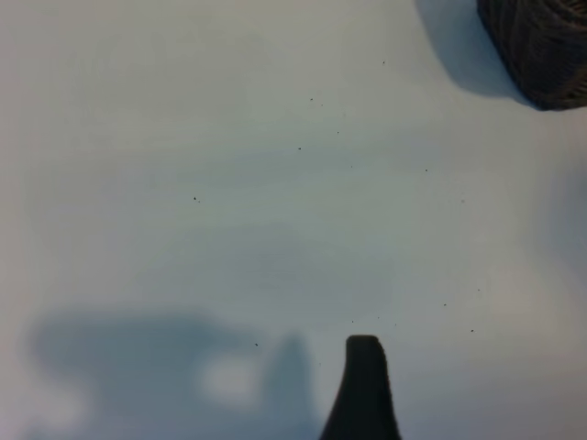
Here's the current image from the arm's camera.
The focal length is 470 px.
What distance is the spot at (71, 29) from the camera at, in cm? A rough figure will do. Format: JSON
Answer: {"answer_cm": 34}
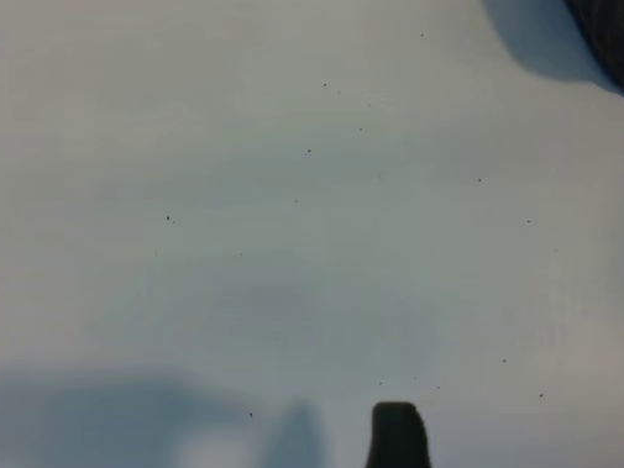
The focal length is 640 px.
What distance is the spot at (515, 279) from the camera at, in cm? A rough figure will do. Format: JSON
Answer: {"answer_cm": 27}
